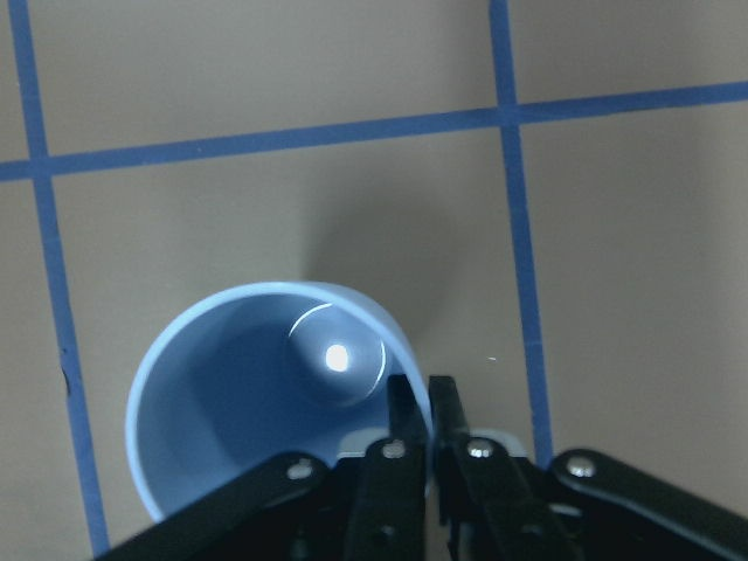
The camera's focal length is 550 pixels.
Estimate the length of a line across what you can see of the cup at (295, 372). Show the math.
Real size ≈ 8.3 cm
Endpoints: (125, 427), (405, 337)
Size in pixels = √((405 − 125)² + (427 − 337)²) = 294 px
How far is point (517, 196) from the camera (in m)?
0.278
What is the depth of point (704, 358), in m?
0.285
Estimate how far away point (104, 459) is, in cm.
28.5
